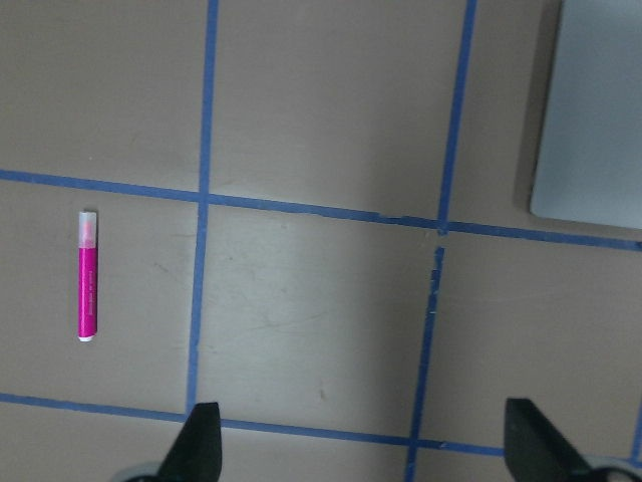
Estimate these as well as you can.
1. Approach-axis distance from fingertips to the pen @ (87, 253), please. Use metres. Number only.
0.311
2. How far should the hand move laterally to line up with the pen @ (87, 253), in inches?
left 10.0
